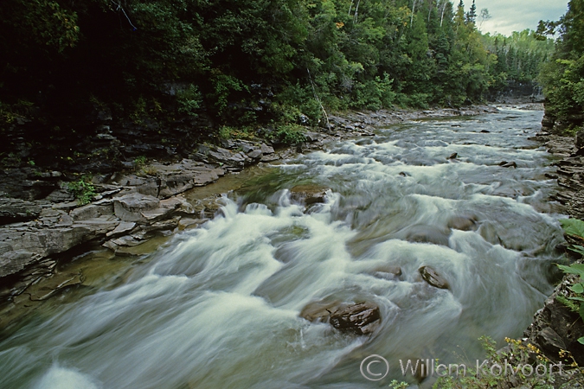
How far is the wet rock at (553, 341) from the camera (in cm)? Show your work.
Opposite edges: (540, 330), (557, 355)
Real size ~ 25.3 cm
Apparent size = sqrt((557 - 540)**2 + (355 - 330)**2) = 30 px
Focal length ~ 270 px
Depth = focal length * real size / apparent size = 270 * 25.3 / 30 = 227.7 cm
